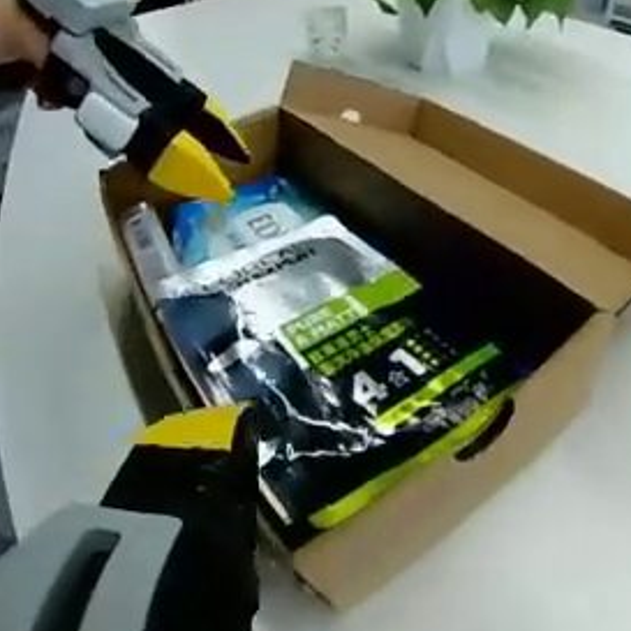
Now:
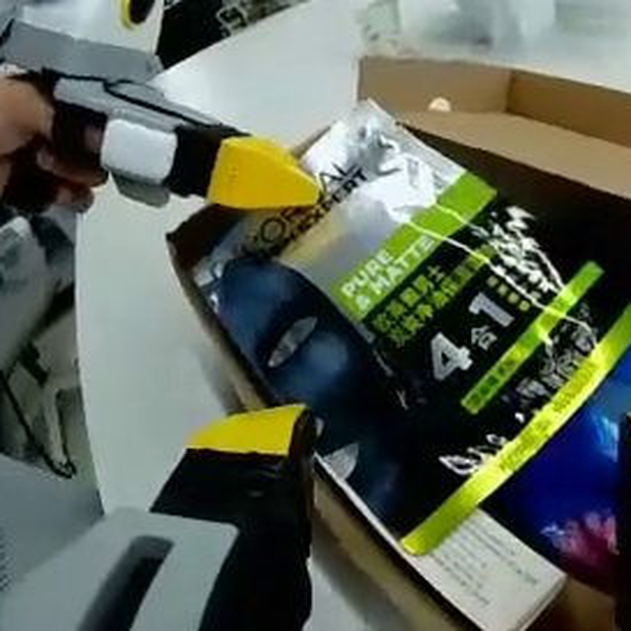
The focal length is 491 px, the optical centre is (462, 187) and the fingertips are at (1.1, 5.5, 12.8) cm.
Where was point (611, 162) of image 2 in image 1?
[476, 193]
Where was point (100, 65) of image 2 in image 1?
[95, 24]
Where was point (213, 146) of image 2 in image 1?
[164, 140]
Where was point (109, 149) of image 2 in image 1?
[85, 112]
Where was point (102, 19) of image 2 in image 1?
out of view
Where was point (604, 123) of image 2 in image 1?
[487, 162]
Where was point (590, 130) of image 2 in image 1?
[474, 166]
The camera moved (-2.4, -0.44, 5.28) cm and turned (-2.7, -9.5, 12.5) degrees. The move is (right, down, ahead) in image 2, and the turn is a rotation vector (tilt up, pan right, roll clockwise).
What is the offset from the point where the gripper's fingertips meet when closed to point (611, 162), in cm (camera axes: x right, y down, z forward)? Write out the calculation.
Same point in image 1: (476, 193)
Lens distortion: too large to triangulate
Depth ≈ 28.5 cm
Right of the camera ≈ 8.9 cm
Down from the camera ≈ -1.5 cm
Offset = (right, down, depth) − fingertips = (8.9, -1.5, 28.5) − (1.1, 5.5, 12.8) = (7.8, -7.0, 15.7) cm
If I closed now, would that point be between the fingertips? no
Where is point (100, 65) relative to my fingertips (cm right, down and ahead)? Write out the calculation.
Same point in image 1: (95, 24)
Lens distortion: too large to triangulate
Depth ≈ 17.7 cm
Right of the camera ≈ -16.9 cm
Down from the camera ≈ -5.7 cm
Offset = (right, down, depth) − fingertips = (-16.9, -5.7, 17.7) − (1.1, 5.5, 12.8) = (-18.0, -11.2, 4.9) cm
If I closed now, would that point be between the fingertips? no
